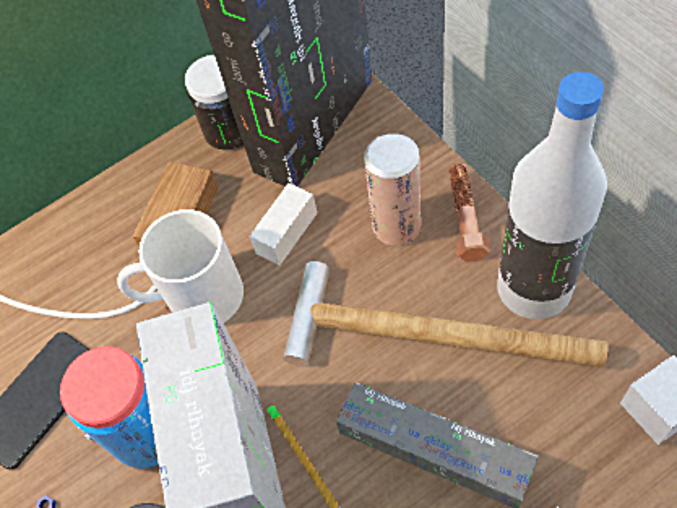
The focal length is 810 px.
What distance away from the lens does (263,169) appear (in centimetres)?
93.6

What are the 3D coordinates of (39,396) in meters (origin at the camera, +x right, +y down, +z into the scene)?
(-0.315, 0.150, 0.831)

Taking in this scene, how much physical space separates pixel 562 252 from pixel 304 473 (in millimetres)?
317

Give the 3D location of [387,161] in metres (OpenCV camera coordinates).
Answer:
(0.046, -0.088, 0.781)

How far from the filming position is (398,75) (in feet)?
7.323

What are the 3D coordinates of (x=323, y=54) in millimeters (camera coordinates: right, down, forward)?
(-16, -211, 866)

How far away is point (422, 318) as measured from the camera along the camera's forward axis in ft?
2.672

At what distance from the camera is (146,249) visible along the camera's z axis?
31.79 inches

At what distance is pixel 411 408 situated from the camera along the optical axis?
75.3 centimetres

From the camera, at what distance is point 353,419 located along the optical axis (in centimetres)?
75.3

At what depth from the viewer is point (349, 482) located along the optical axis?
0.761 m

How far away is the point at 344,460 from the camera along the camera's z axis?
77.3 cm

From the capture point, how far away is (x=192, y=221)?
82.5cm
